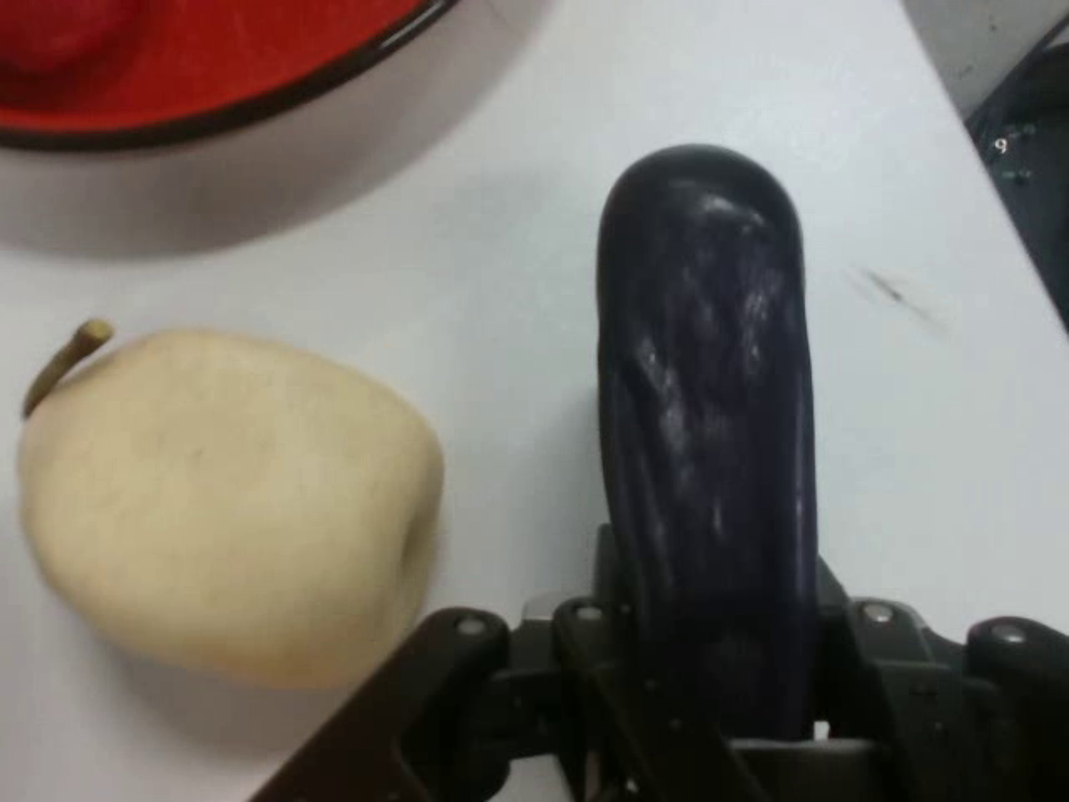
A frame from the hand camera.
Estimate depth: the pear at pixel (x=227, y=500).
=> 18.3 cm
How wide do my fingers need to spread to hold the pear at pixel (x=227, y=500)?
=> 8.8 cm
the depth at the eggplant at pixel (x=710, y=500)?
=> 14.5 cm
